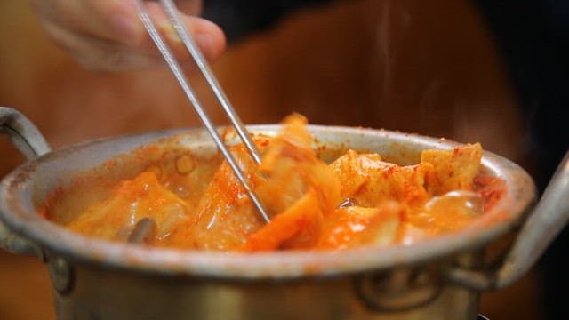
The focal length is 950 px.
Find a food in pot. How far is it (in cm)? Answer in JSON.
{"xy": [290, 200], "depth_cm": 33.9}
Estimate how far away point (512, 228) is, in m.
0.30
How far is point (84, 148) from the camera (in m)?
0.40
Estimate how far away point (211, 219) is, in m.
0.35
